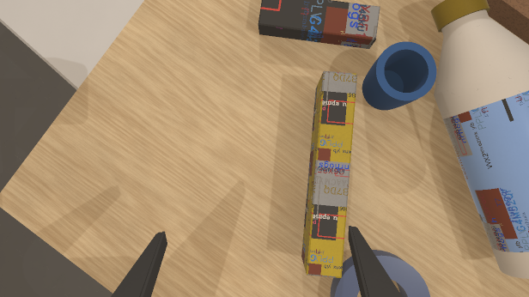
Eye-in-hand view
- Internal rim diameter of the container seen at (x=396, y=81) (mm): 25
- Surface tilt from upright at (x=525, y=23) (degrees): 0
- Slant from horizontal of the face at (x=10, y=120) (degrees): 0
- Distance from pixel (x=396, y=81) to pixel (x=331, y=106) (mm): 70
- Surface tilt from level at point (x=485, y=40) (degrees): 30
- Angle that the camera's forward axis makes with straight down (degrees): 4
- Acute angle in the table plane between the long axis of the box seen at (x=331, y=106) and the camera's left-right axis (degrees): 85
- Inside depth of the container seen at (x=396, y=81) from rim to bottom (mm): 42
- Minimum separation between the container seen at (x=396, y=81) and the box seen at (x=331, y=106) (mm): 11
